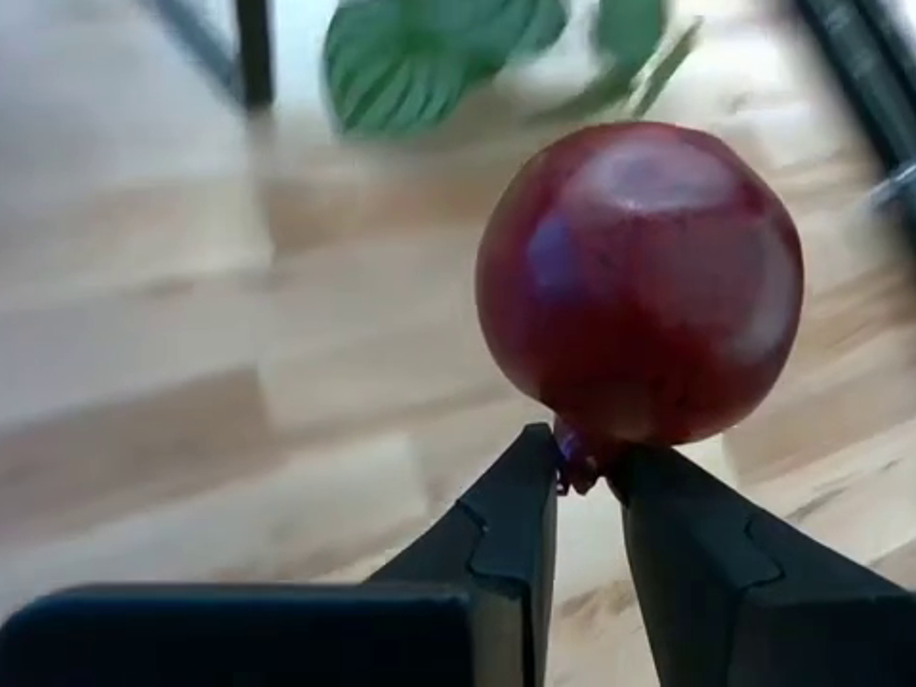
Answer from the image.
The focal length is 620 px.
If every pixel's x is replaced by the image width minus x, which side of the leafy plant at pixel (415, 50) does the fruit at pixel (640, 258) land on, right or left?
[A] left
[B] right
A
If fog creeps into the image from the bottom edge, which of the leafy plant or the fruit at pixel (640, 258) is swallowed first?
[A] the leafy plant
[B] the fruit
B
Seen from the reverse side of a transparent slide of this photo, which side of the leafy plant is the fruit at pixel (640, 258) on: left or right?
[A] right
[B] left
B
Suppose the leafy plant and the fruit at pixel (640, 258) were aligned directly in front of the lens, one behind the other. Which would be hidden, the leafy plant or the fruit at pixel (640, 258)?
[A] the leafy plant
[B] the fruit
A
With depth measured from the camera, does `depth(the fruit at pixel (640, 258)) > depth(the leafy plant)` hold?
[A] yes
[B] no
B
